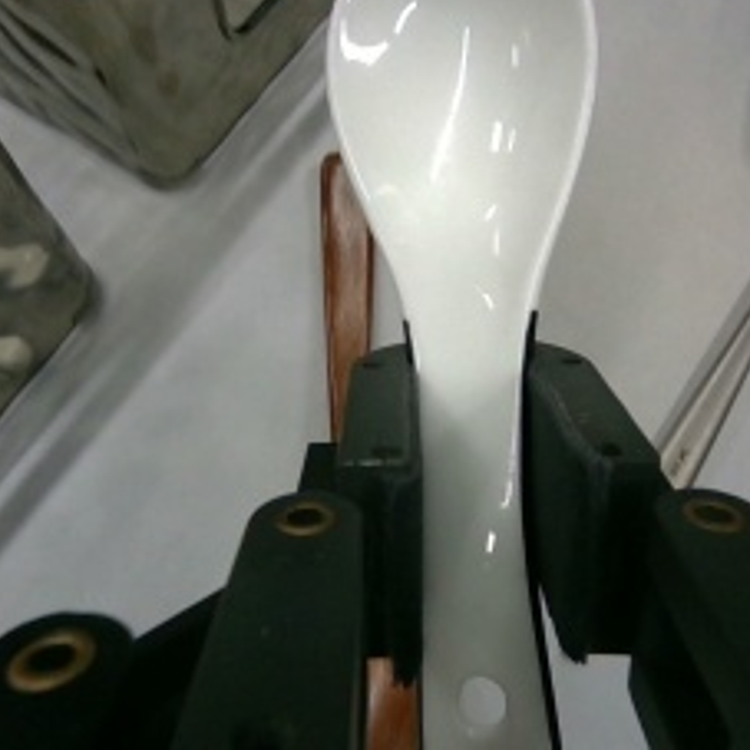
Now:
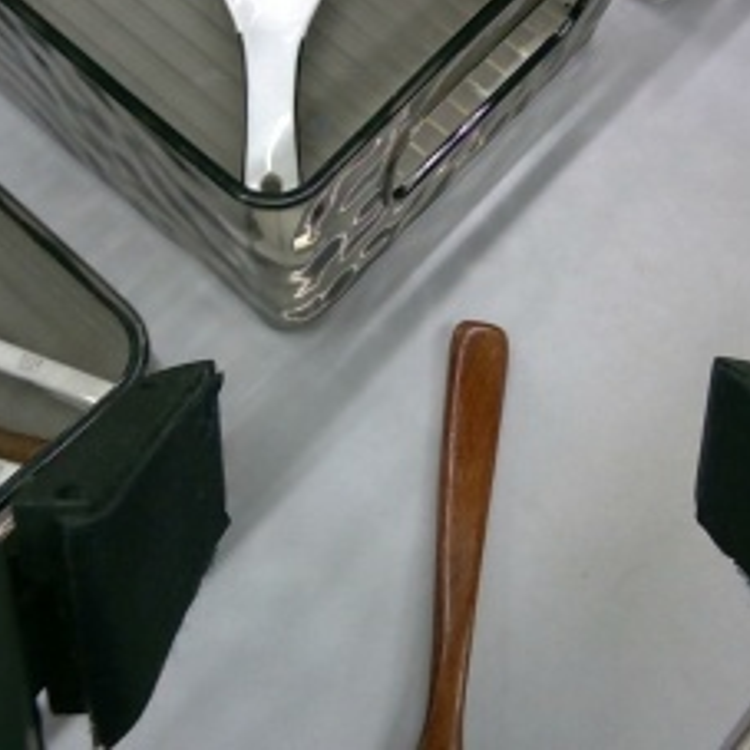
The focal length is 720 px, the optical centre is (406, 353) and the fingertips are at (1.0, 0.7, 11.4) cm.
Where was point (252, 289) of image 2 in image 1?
[131, 147]
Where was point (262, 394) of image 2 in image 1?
[150, 247]
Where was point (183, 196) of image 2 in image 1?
[30, 37]
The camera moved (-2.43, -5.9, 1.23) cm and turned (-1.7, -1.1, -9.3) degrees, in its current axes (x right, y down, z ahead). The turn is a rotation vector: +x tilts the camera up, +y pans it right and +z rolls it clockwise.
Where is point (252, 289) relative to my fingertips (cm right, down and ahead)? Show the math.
Match in image 1: (131, 147)
Lens distortion: small
Corrected for the turn = (131, 147) rotated by (1.7, 1.1, 9.3) degrees = (183, 84)
Disparity in y = 84 - 289 = -205 px
Pixels from centre = 84 - 353 = -269 px
Depth = (focal length · move down - pixels from centre · move ahead) / disparity = (720 · (-5.9) - (-269) · 1.23) / (-205) = (-4248 - (-330.87)) / (-205) = -3917.13 / (-205) = 19.1 cm
Right of the camera = (x - centre x) · depth / focal length = (252 - 406) · 19.1 / 720 = -4.1 cm
Down from the camera = (y - centre y) · depth / focal length = (289 - 353) · 19.1 / 720 = -1.7 cm
From the fingertips = (right, down, depth) - fingertips = (-4.1, -1.7, 19.1) - (1.0, 0.7, 11.4) = (-5.1, -2.4, 7.7) cm
Is that point where the fingertips would close? no
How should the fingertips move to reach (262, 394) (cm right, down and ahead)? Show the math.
Match in image 1: (150, 247)
Lens distortion: small
Corrected for the turn = (150, 247) rotated by (1.7, 1.1, 9.3) degrees = (186, 187)
Disparity in y = 187 - 394 = -207 px
Pixels from centre = 187 - 353 = -166 px
Depth = (focal length · move down - pixels from centre · move ahead) / disparity = (720 · (-5.9) - (-166) · 1.23) / (-207) = (-4248 - (-204.18)) / (-207) = -4043.82 / (-207) = 19.5 cm
Right of the camera = (x - centre x) · depth / focal length = (262 - 406) · 19.5 / 720 = -3.9 cm
Down from the camera = (y - centre y) · depth / focal length = (394 - 353) · 19.5 / 720 = 1.1 cm
From the fingertips = (right, down, depth) - fingertips = (-3.9, 1.1, 19.5) - (1.0, 0.7, 11.4) = (-4.9, 0.4, 8.1) cm
Is that point where the fingertips would close? no
